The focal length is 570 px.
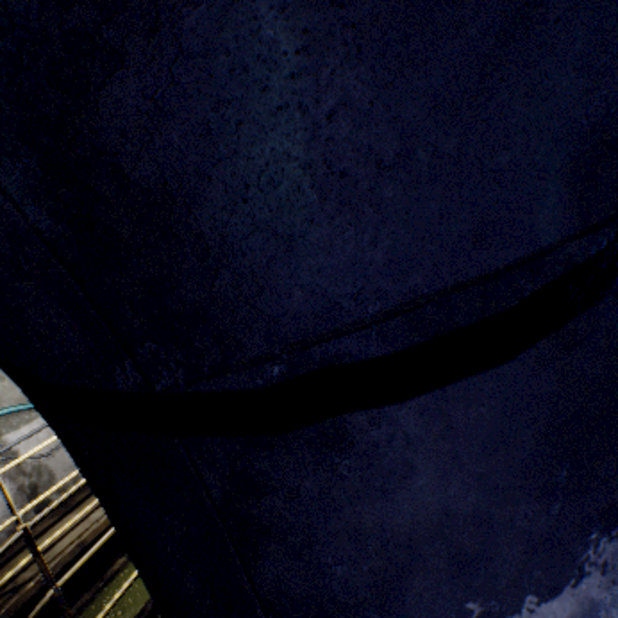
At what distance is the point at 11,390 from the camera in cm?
744

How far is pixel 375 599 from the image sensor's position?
147cm

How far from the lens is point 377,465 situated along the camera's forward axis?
4.58 feet

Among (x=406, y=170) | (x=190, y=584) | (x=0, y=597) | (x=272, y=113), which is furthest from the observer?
(x=0, y=597)

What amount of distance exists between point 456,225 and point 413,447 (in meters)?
0.52

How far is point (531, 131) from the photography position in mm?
1319

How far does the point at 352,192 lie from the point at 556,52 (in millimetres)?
477

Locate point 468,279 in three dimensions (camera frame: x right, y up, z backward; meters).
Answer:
(0.35, 0.05, -1.36)

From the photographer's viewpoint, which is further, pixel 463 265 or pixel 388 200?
pixel 463 265

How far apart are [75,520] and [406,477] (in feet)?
19.5

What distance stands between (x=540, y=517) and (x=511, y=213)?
0.82 metres

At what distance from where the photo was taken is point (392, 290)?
129cm

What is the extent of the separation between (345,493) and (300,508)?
0.12 meters

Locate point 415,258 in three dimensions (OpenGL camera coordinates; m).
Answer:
(0.22, 0.10, -1.29)

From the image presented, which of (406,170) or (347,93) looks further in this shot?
(406,170)

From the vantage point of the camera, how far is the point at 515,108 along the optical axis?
127cm

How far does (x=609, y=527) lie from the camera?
1.72m

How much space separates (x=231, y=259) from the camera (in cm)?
118

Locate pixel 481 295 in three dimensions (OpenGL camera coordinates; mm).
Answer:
(385, 19, -1384)

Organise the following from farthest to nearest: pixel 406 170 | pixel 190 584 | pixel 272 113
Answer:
pixel 190 584
pixel 406 170
pixel 272 113

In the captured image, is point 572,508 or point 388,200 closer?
point 388,200

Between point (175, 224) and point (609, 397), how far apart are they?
1307mm

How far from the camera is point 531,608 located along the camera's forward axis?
1587 millimetres
